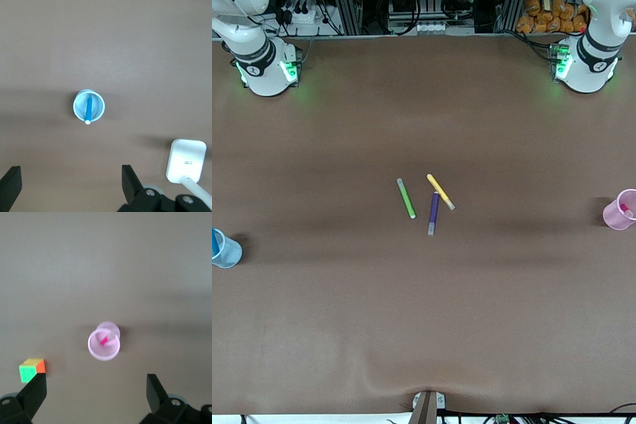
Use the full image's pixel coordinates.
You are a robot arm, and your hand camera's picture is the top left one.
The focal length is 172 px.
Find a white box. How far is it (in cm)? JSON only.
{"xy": [186, 159], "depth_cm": 60.2}
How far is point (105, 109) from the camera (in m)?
0.589
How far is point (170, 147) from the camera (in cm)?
61.5
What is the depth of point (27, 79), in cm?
56.9
